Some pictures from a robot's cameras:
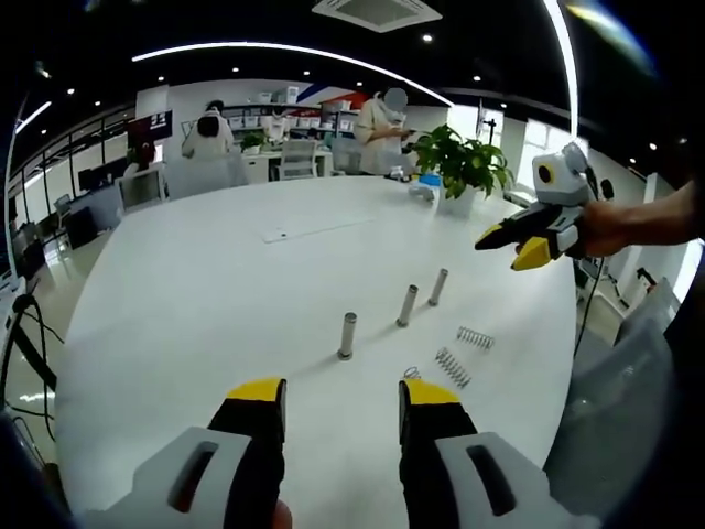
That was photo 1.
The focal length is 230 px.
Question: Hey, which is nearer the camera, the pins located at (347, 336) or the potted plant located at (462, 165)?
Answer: It looks like the pins is nearer.

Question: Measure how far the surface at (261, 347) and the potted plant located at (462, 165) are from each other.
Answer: Close to 80.9 cm.

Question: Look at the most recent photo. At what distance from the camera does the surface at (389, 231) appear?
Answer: It's about 57.2 cm away.

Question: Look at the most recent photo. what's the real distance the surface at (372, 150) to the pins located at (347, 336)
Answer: Close to 167.8 cm.

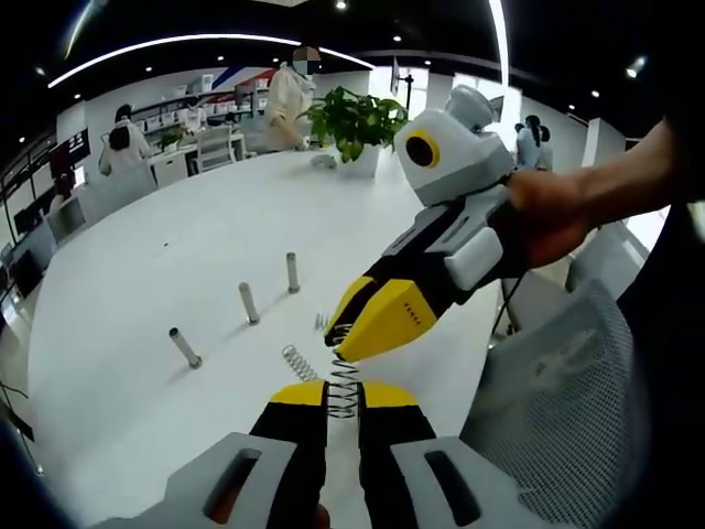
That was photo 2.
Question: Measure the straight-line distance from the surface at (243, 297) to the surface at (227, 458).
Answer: Looks like 21.3 cm.

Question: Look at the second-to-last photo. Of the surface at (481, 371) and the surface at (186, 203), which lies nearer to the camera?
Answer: It's the surface at (481, 371).

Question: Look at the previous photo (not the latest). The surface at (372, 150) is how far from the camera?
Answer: 156.4 cm.

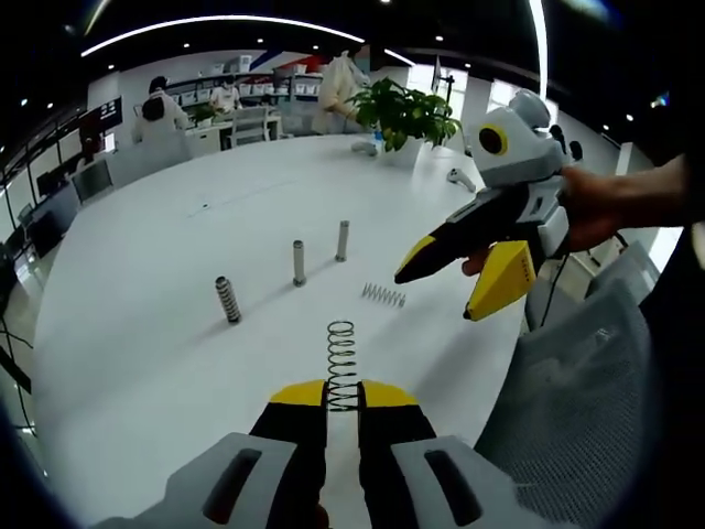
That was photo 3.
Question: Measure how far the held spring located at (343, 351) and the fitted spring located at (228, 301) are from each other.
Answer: Estimated: 12.2 cm.

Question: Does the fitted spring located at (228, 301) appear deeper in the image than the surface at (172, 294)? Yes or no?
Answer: no

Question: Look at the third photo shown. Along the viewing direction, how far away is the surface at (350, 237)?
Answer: About 37.3 cm from the camera.

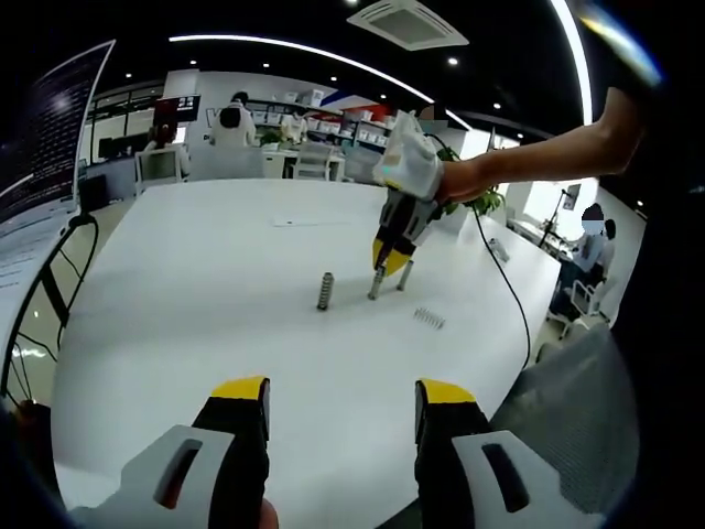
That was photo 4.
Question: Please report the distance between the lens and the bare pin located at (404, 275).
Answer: Roughly 40.9 cm.

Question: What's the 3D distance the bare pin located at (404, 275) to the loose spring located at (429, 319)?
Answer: Around 9.0 cm, point to point.

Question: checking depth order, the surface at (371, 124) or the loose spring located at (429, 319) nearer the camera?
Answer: It looks like the loose spring located at (429, 319) is nearer.

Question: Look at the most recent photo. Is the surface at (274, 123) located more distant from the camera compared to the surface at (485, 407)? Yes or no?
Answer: yes

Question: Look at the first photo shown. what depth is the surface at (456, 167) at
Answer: Estimated at 68.5 cm.

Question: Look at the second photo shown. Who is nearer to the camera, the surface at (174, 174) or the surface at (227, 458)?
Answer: The surface at (227, 458) is nearer.

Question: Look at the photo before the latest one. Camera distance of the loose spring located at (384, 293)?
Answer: Looks like 28.5 cm.

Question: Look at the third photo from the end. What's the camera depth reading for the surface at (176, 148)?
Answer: Roughly 225.8 cm.

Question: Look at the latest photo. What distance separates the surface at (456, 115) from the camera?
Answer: The surface at (456, 115) sits about 446.7 cm away.

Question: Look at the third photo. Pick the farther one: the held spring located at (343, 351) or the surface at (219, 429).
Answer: My answer is the held spring located at (343, 351).

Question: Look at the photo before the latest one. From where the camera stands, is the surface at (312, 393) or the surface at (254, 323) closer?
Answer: Pretty sure it's the surface at (312, 393).

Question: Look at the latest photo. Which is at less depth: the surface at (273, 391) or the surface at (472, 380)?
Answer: It's the surface at (273, 391).

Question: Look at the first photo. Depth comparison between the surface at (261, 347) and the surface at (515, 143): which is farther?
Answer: The surface at (515, 143) is the more distant one.

